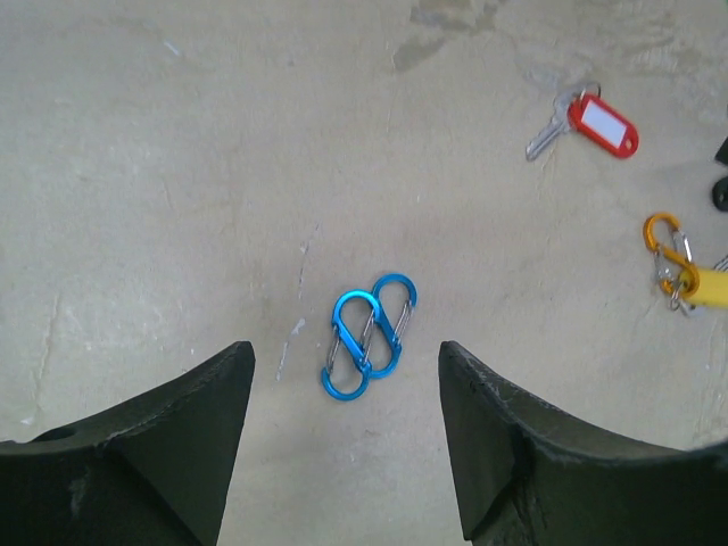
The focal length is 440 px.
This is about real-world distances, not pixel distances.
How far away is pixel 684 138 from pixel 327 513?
296mm

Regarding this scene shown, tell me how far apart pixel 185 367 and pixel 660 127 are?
0.970 ft

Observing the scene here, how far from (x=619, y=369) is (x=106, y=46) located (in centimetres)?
30.7

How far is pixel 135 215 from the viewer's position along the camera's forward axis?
195 millimetres

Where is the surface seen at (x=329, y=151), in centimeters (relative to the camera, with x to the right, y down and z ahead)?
(-2.0, -6.1, 21.6)

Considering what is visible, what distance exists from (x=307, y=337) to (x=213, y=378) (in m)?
0.10

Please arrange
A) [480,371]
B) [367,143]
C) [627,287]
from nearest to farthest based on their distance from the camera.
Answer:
[480,371] → [367,143] → [627,287]

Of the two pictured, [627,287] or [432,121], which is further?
[627,287]

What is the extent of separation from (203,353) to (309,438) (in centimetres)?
6.4

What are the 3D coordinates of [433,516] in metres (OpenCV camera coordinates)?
(0.032, 0.121, 0.221)

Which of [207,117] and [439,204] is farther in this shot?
[439,204]

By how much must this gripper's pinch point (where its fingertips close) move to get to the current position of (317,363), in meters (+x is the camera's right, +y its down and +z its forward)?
(-0.017, 0.016, 0.063)

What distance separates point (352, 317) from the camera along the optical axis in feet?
0.70

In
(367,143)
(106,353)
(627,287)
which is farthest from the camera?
(627,287)

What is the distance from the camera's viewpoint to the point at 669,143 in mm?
264

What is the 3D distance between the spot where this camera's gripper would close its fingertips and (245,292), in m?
0.08

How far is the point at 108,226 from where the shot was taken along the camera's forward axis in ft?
0.63

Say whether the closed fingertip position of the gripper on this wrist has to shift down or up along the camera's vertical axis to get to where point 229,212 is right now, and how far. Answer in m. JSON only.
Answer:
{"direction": "up", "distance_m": 0.055}

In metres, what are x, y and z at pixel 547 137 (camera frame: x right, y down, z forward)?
(0.099, -0.078, 0.245)

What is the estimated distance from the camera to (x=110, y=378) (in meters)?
0.19

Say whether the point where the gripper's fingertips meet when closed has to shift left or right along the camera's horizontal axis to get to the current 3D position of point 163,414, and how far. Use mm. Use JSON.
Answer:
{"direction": "left", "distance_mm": 31}

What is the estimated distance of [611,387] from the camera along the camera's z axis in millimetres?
248

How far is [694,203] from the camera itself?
0.27m

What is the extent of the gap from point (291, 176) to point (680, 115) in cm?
23.9

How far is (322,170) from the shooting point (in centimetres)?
21.5

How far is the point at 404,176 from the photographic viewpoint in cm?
22.5

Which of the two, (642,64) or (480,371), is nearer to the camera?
(480,371)
